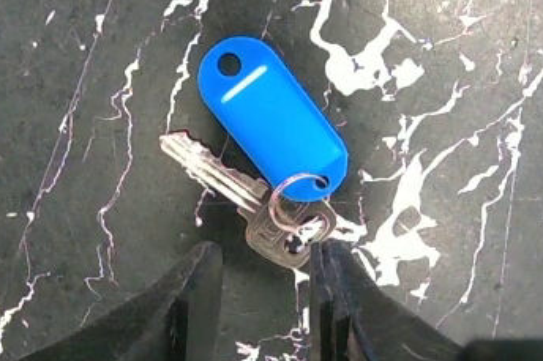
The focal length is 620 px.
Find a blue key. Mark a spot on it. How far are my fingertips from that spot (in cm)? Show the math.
Where the fingertips would meet: at (264, 252), depth ≈ 14.9 cm
Blue key: at (250, 90), depth ≈ 15.4 cm
Ahead = object depth - fingertip depth = 15.4 - 14.9 = 0.5 cm
Right of the fingertips ≈ -0.4 cm
Down from the fingertips ≈ -3.9 cm
Total distance = √(ahead² + right² + down²) = √(0.5² + (-0.4)² + (-3.9)²) = 4.0 cm
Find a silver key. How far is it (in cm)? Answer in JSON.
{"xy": [250, 193], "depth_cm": 16.9}
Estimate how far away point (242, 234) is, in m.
0.176
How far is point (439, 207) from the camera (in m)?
0.173
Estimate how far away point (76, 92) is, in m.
0.163
